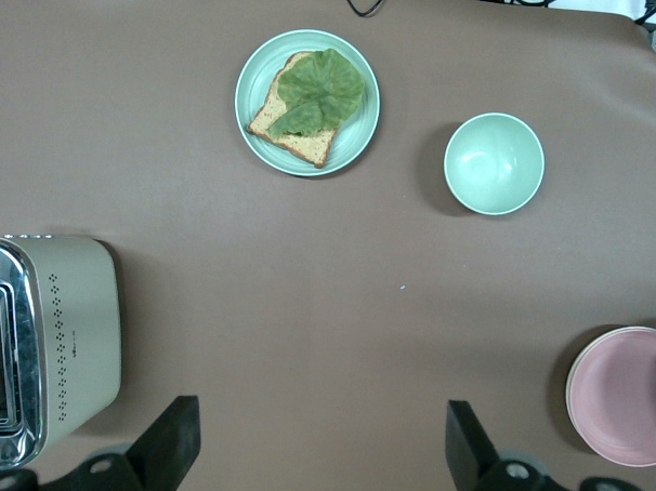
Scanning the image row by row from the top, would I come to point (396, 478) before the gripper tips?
No
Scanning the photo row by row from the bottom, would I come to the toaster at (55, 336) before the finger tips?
No
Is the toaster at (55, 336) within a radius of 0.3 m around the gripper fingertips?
No
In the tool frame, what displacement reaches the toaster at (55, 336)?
Left by 0.317 m; down by 0.044 m; forward by 0.294 m
